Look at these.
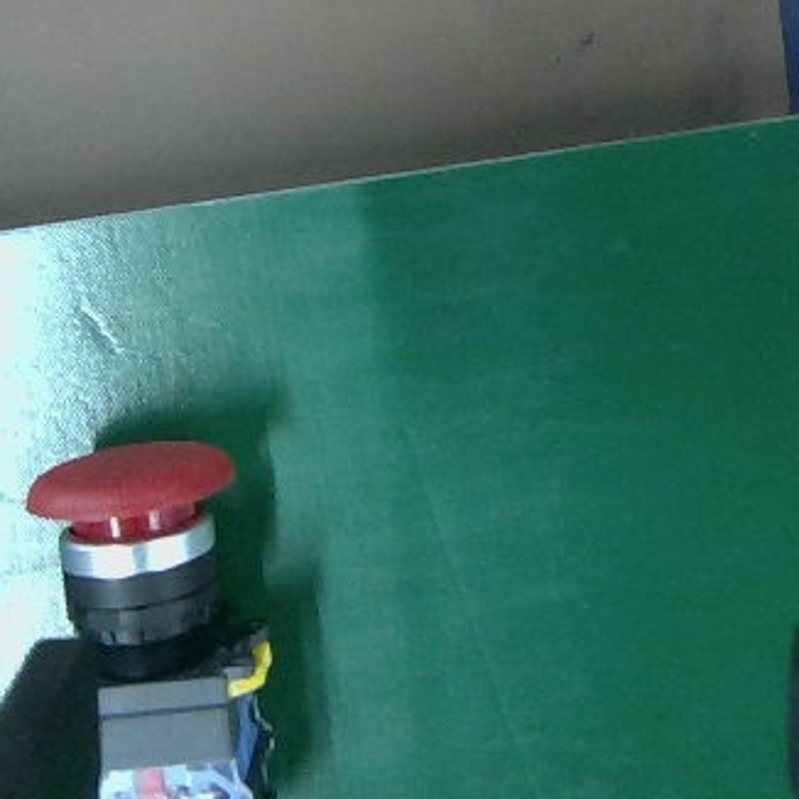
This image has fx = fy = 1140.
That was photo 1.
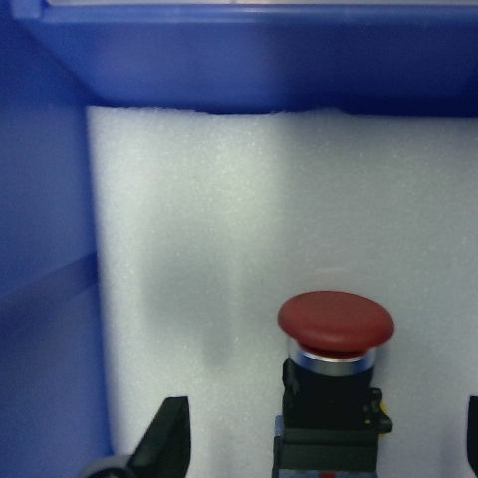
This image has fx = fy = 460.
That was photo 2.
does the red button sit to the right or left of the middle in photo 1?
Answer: Left
